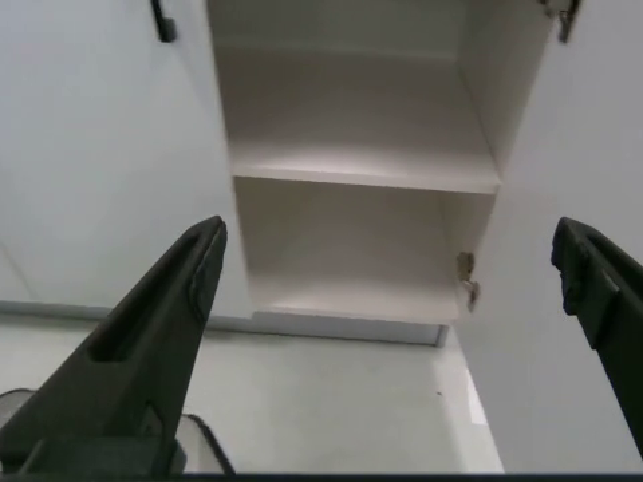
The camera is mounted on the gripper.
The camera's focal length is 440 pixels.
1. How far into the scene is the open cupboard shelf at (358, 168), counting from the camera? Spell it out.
Sixty centimetres.
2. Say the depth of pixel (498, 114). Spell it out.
Fifty-nine centimetres.
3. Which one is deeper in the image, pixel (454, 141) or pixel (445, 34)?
Pixel (445, 34).
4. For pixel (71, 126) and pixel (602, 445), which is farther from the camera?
Pixel (71, 126).
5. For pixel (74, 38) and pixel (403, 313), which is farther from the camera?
Pixel (403, 313).
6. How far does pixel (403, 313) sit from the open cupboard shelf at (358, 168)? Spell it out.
Twenty-nine centimetres.
